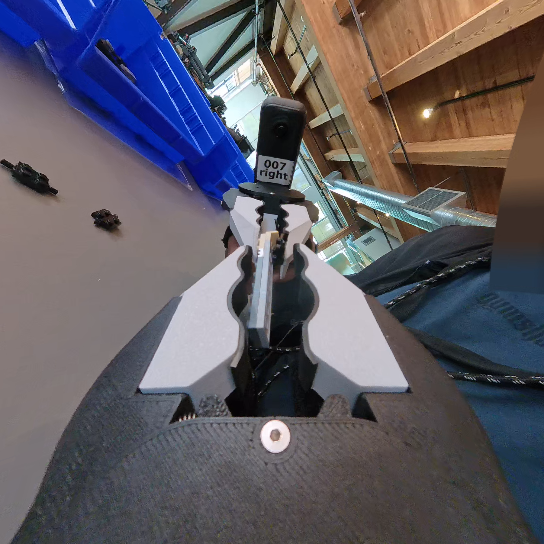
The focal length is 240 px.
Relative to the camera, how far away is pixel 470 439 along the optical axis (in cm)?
5.3

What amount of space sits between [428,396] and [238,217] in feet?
0.530

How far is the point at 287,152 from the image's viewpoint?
0.844 ft

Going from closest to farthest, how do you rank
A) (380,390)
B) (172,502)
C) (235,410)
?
(172,502), (380,390), (235,410)

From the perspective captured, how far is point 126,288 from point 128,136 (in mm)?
256

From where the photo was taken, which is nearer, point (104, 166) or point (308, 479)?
point (308, 479)

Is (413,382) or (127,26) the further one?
(127,26)

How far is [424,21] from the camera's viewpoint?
2.867 meters

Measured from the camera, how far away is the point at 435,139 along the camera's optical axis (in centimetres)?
375.1

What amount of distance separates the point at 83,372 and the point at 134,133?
351 millimetres

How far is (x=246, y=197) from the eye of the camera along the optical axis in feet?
0.772

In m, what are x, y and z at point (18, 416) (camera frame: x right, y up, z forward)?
(-0.097, -0.055, 0.094)

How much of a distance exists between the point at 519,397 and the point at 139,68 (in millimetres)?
712

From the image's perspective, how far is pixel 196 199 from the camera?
44.2cm

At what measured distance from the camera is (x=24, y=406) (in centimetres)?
9.7

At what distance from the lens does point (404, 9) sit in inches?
118.85

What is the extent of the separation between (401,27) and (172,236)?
4.695 metres

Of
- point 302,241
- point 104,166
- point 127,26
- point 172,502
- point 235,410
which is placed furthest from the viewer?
point 127,26

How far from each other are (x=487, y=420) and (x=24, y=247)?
11.66 inches

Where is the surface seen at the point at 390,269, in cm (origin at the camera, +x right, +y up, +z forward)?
(18.2, 0.4, 37.0)

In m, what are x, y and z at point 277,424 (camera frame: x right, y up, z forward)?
(0.001, -0.033, 0.053)

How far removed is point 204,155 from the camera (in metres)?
0.425

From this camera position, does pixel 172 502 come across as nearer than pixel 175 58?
Yes
